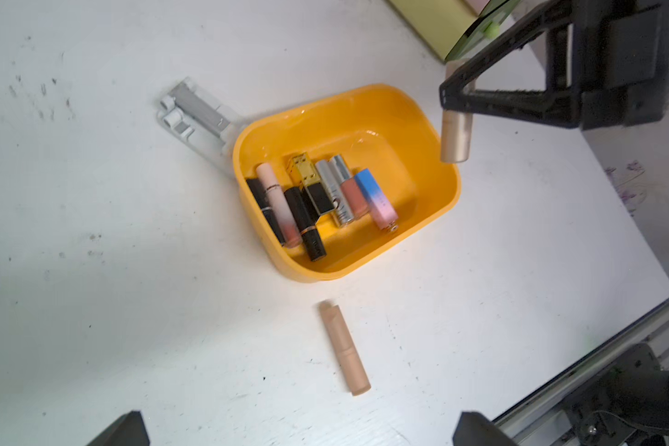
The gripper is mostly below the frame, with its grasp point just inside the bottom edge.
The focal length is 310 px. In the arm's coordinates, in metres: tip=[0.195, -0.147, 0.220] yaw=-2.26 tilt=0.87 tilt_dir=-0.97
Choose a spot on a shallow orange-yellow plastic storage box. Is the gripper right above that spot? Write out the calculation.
Shallow orange-yellow plastic storage box: at (370, 125)
Where the gripper would land: (241, 394)
Gap right in the image ≈ 0.141 m
Gap up in the image ≈ 0.303 m
Image right, in the arm's axes = (cos(yaw), sin(yaw)) = (cos(-2.26), sin(-2.26)) = (-0.636, -0.772)
Image up, in the arm's axes = (-sin(yaw), cos(yaw)) = (0.772, -0.636)
Move = gap right · image right + gap up · image up = 0.141 · (-0.636, -0.772) + 0.303 · (0.772, -0.636) = (0.144, -0.302) m
Target = tip + move = (0.195, -0.147) + (0.144, -0.302) = (0.339, -0.449) m
Distance to move = √(0.144² + (-0.302)²) = 0.335 m
Lined up (within 0.02 m)? 0.335 ≥ 0.02, so no
